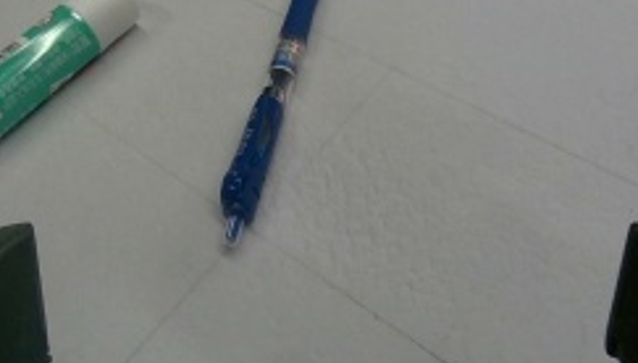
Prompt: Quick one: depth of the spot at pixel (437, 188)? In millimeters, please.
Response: 210

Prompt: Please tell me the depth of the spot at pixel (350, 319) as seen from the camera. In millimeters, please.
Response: 184

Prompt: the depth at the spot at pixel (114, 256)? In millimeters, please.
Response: 198

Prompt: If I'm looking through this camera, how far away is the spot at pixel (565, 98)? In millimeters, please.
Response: 231

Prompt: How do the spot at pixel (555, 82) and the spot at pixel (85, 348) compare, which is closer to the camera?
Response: spot at pixel (85, 348)

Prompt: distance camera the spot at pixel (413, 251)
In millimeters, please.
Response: 196

